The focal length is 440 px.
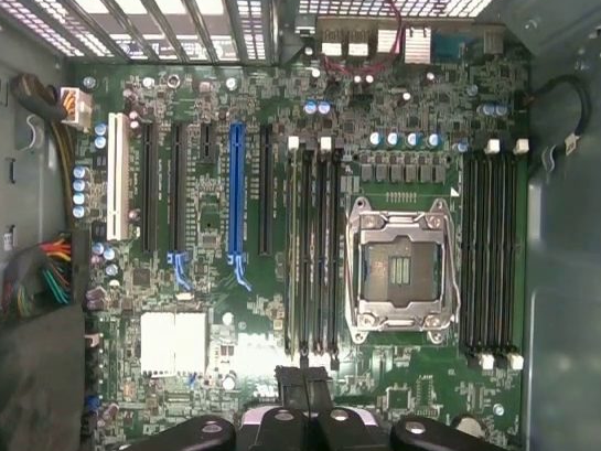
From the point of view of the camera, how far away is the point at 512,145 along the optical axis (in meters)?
0.301

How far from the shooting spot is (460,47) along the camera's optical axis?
1.005ft

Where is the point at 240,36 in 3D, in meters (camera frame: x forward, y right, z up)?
(0.254, -0.035, 0.112)

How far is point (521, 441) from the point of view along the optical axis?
320 millimetres

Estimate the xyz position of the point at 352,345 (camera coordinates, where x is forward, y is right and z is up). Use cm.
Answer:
(31.3, 3.7, -8.6)

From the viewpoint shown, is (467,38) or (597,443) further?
(467,38)

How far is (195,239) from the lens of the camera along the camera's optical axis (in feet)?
1.002

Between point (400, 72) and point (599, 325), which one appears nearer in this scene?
point (599, 325)

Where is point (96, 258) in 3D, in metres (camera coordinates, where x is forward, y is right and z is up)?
(0.293, -0.141, -0.023)

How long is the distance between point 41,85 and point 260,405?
0.254 m

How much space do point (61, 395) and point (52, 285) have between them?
0.219ft

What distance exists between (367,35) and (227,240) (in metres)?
0.168

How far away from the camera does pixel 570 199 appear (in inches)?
10.90

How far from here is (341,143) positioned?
0.290 m

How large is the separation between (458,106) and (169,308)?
25.1 centimetres

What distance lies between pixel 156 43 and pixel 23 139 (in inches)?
3.90

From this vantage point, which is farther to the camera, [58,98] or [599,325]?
[58,98]

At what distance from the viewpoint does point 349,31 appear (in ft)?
0.950

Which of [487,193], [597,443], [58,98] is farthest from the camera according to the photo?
[487,193]

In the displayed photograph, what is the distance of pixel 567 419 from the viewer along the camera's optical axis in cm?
27.4

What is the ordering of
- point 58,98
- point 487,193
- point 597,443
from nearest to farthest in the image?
point 597,443
point 58,98
point 487,193

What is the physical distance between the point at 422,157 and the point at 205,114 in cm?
15.7

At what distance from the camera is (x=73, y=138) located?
0.296 m
